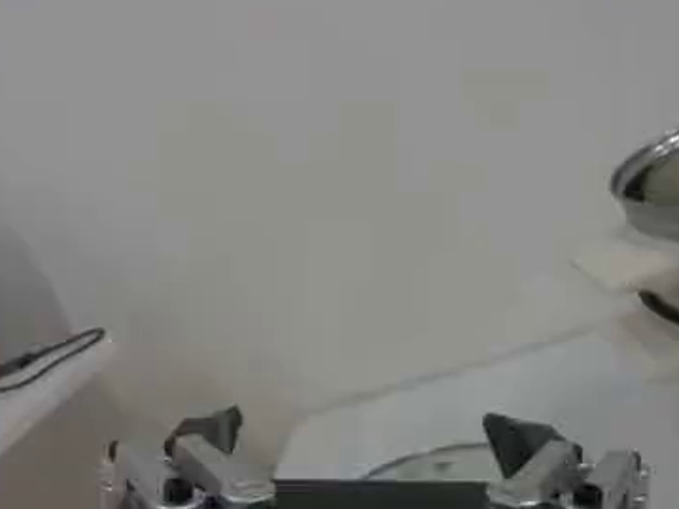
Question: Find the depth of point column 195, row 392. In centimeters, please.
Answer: 84.0 centimeters

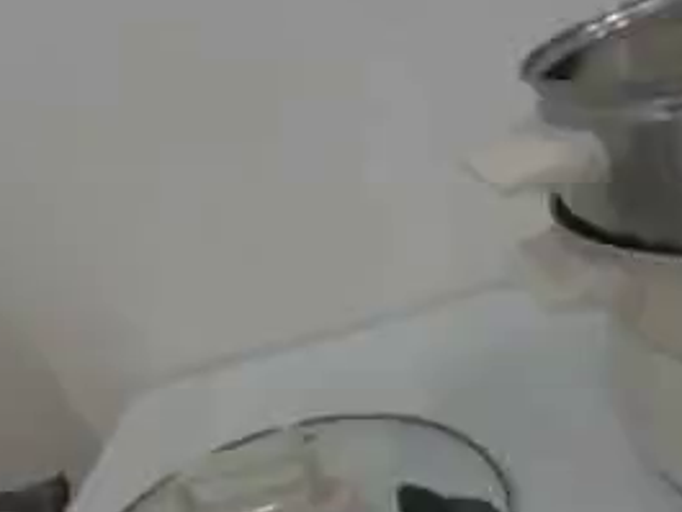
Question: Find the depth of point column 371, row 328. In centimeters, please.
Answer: 79.0 centimeters

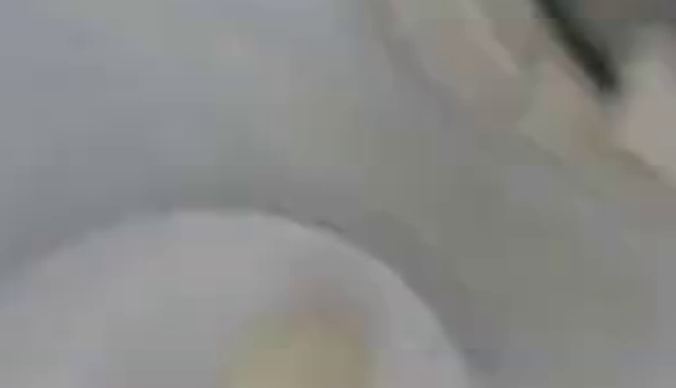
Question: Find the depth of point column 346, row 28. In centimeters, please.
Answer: 44.2 centimeters

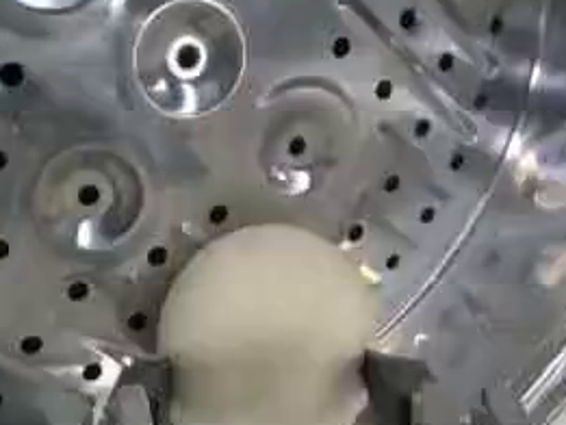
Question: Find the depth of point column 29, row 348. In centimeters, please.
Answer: 21.7 centimeters

